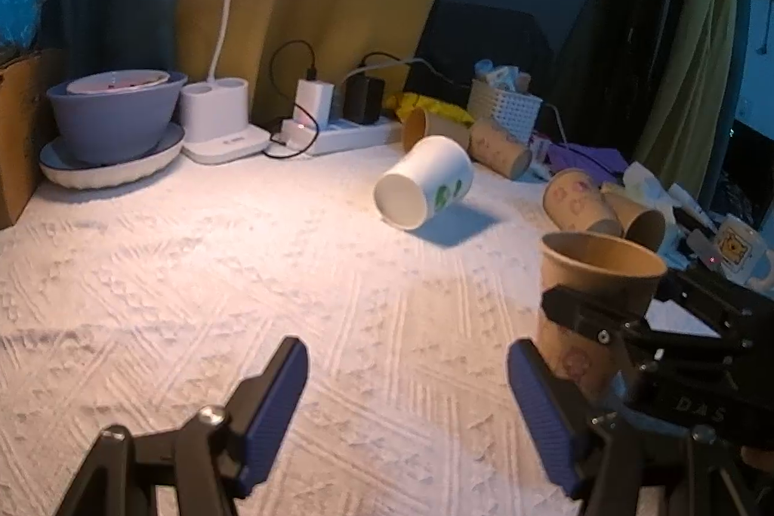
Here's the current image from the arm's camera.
Compared to the white plate seen at column 93, row 180, does the white desk lamp lie to the left or the right in this wrist-camera image?

right

For the white plate seen at column 93, row 180 to end up at the white paper cup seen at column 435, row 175, does it shift right or left?

right

In this wrist-camera shot, is the white desk lamp to the right or the left of the white perforated basket seen at column 514, row 110?

left

The white perforated basket seen at column 514, row 110 is staying where it is; to get the white plate seen at column 93, row 180 there, must it go farther from the camera or closer to it?

farther

Using the white perforated basket seen at column 514, row 110 as the baseline, is the white paper cup closer to the camera or farther from it?

closer

What depth direction, closer to the camera or farther from it, takes the white desk lamp to the white plate seen at column 93, row 180?

closer

